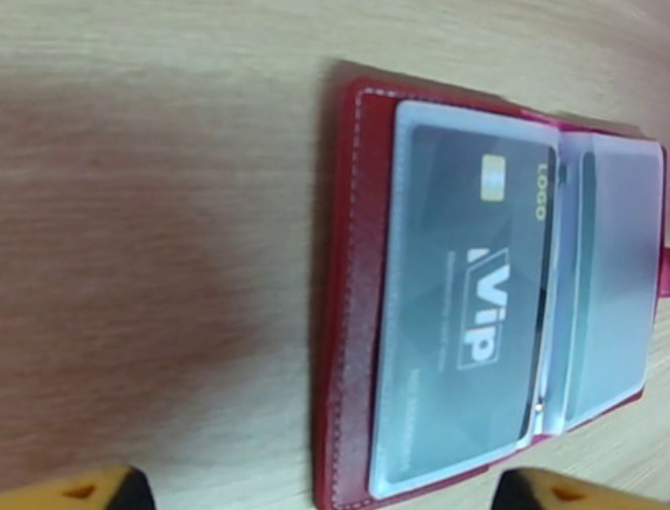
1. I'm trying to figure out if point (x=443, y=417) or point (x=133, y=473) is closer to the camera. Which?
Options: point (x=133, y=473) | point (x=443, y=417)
point (x=133, y=473)
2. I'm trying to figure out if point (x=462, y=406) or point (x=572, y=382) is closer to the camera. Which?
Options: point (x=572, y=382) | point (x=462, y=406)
point (x=462, y=406)
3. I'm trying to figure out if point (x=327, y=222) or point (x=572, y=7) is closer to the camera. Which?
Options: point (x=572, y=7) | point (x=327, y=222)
point (x=327, y=222)
